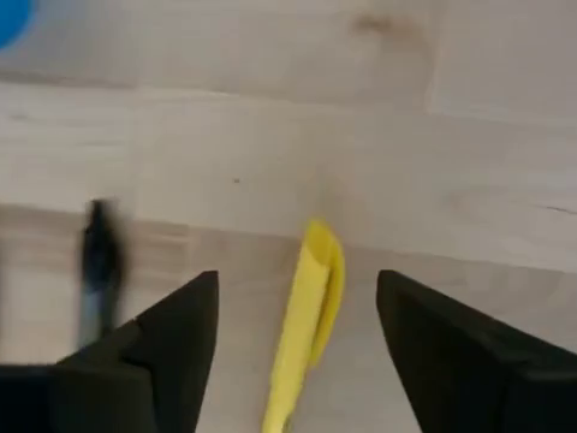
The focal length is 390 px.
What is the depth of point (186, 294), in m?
0.088
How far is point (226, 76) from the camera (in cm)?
13.7
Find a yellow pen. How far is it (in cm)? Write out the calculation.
Position in the image: (303, 315)
Opposite edges: (281, 324), (328, 335)
Size in pixels = √((328 - 281)² + (335 - 324)²) = 48 px
Actual size ≈ 1.9 cm
Distance = focal length × actual size / size in pixels = 390 × 1.9 / 48 = 15.4 cm
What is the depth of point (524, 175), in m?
0.134
